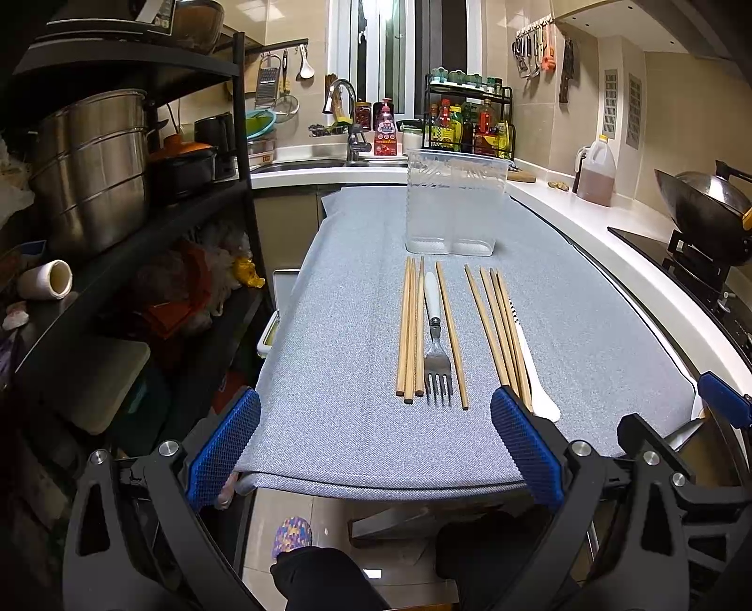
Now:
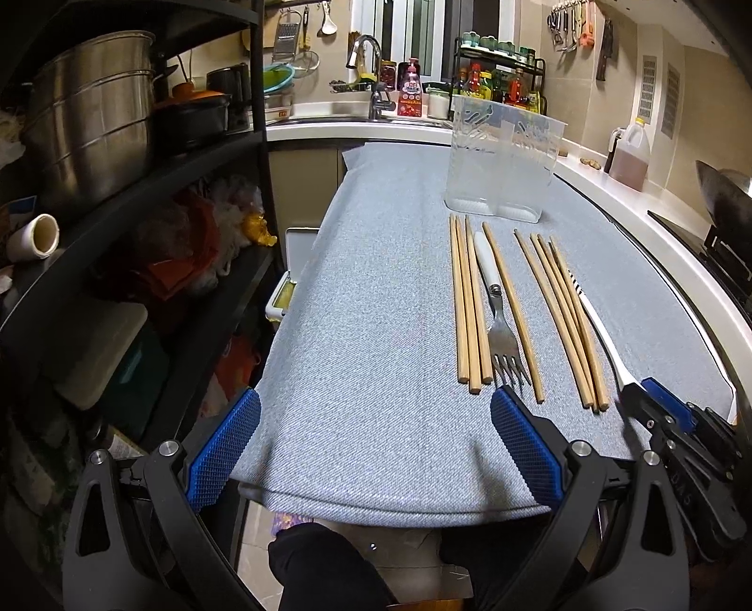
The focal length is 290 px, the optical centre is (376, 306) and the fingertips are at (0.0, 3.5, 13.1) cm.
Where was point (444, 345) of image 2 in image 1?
[386, 368]
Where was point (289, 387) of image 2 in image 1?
[270, 402]
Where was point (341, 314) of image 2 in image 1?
[309, 348]
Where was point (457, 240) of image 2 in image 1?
[409, 281]
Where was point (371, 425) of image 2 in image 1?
[327, 425]
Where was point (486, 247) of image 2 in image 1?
[434, 285]
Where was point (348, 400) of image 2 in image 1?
[312, 409]
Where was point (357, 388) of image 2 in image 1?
[319, 401]
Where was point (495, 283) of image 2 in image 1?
[435, 316]
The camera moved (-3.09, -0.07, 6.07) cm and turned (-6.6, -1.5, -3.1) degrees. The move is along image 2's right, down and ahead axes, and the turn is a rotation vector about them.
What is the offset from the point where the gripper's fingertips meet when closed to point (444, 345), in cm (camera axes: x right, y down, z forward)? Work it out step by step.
Same point in image 1: (386, 368)
Lens distortion: small
Corrected for the turn = (386, 368) rotated by (6.6, 1.5, 3.1) degrees = (391, 334)
Shift in x = 391 - 444 = -53 px
Pixels from centre = 391 - 376 = 15 px
Depth = (focal length * move right - pixels from centre * move ahead) / shift = (290 * (-3.09) - 15 * 6.07) / (-53) = (-896.1 - 91.05) / (-53) = -987.15 / (-53) = 18.6 cm
Right of the camera = (x - centre x) * depth / focal length = (444 - 376) * 18.6 / 290 = 4.4 cm
Down from the camera = (y - centre y) * depth / focal length = (345 - 306) * 18.6 / 290 = 2.5 cm
From the fingertips = (right, down, depth) - fingertips = (4.4, 2.5, 18.6) - (0.0, 3.5, 13.1) = (4.4, -1.0, 5.5) cm
Between the fingers? no
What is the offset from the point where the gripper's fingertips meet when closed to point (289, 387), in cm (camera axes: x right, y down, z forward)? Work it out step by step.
Same point in image 1: (270, 402)
Lens distortion: too large to triangulate
Depth: about 15.4 cm
Right of the camera: about -5.0 cm
Down from the camera: about 4.6 cm
From the fingertips = (right, down, depth) - fingertips = (-5.0, 4.6, 15.4) - (0.0, 3.5, 13.1) = (-5.0, 1.1, 2.3) cm
Between the fingers? no
